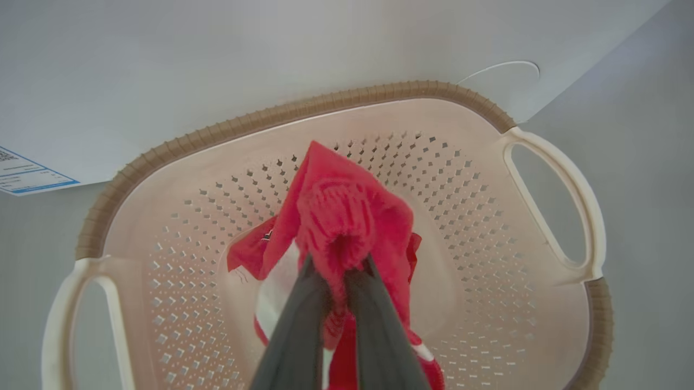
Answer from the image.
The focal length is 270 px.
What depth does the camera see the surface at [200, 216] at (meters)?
About 0.200 m.

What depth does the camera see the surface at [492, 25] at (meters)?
About 0.163 m.

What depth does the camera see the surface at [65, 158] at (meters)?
About 0.175 m.

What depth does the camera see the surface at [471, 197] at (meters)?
About 0.210 m.

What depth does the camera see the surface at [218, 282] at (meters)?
About 0.240 m.

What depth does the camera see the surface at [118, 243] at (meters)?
About 0.154 m.

